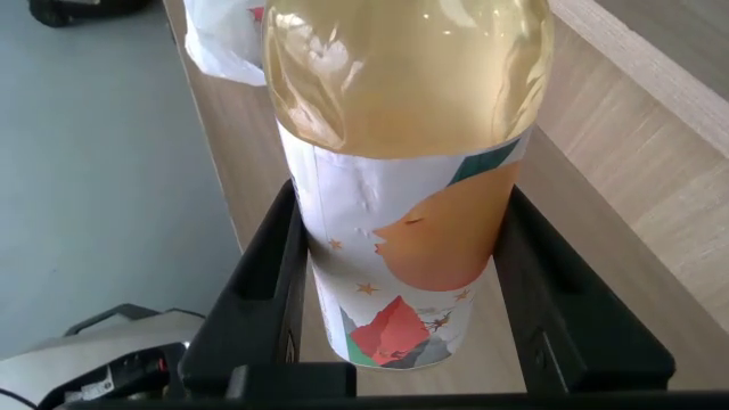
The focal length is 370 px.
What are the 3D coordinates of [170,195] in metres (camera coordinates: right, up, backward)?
(-0.653, 0.024, -1.254)

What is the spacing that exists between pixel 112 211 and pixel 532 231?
1396 mm

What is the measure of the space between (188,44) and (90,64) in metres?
1.46

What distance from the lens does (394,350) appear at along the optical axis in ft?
0.43

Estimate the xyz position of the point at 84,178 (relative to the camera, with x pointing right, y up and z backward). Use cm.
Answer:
(-94.6, 8.2, -125.4)

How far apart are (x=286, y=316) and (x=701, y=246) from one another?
0.45m

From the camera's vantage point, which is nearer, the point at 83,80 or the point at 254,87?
the point at 254,87

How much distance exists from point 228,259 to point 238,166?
2.454ft

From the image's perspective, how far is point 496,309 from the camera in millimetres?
408

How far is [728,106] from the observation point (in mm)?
220

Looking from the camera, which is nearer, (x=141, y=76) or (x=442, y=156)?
(x=442, y=156)

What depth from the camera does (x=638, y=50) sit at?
25.7cm

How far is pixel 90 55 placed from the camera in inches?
62.80

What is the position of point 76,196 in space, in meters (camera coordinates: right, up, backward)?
(-0.941, 0.019, -1.212)

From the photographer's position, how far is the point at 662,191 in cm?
38.1

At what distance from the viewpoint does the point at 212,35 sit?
0.51 m

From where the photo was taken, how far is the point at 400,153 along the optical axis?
0.08 meters

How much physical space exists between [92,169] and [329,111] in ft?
4.98

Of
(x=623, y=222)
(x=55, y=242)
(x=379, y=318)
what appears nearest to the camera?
(x=379, y=318)

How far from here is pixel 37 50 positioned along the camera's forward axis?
1.57 m

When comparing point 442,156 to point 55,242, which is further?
point 55,242

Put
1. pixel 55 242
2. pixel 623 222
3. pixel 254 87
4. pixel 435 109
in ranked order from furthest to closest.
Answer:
pixel 55 242, pixel 254 87, pixel 623 222, pixel 435 109

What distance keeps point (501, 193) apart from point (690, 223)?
0.40m
